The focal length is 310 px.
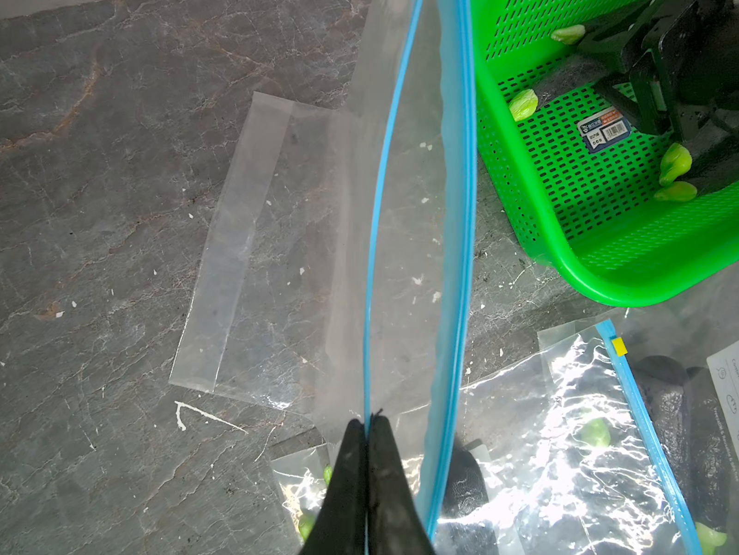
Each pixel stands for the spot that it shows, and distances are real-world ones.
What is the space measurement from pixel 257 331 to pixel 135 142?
0.667 feet

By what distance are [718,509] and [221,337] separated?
0.468 meters

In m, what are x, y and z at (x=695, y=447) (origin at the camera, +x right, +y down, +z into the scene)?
(0.290, 0.140, 0.282)

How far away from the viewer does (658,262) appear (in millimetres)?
244

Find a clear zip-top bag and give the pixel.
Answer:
[410,240]

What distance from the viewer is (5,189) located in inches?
10.87

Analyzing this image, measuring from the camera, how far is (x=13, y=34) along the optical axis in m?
0.283

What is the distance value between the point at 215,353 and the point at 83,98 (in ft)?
0.846

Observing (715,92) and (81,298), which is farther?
(81,298)

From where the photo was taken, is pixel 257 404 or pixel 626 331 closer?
pixel 257 404

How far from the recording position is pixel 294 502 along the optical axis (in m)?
0.272

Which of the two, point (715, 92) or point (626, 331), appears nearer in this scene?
point (715, 92)

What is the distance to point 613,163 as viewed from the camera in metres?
0.316

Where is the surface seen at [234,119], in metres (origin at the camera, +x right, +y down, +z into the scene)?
(-0.131, -0.144, 0.295)

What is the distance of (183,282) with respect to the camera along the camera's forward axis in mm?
284

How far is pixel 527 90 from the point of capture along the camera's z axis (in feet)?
0.996

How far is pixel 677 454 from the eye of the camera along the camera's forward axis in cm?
28.1

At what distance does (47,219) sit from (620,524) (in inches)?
22.31
